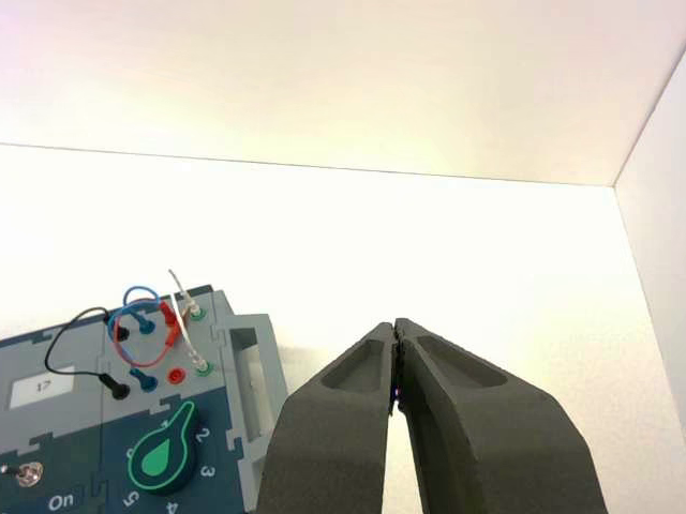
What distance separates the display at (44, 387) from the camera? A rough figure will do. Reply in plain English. Maybe 15 inches.
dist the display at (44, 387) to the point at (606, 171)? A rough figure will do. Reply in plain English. Estimated: 27 inches.
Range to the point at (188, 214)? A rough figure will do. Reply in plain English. Maybe 25 inches.
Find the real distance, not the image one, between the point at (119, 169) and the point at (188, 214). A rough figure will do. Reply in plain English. That's roughly 6 inches.
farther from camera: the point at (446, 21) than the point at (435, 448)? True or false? True.
